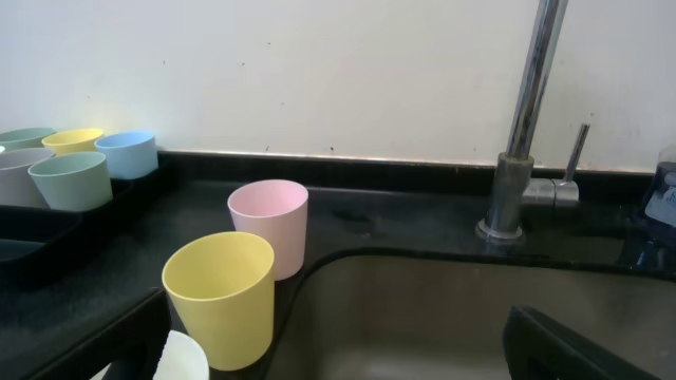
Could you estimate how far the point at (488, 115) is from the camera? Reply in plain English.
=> 46.3 centimeters or so.
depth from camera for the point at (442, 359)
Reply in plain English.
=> Depth: 30.6 centimeters.
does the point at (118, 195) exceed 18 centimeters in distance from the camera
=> yes
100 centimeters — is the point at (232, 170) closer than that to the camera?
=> yes
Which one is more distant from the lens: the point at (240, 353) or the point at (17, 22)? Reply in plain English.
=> The point at (17, 22) is the more distant one.
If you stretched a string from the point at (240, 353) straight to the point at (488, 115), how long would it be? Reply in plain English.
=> Roughly 41.2 centimeters.
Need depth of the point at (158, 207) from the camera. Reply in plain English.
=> 49.8 centimeters or so.
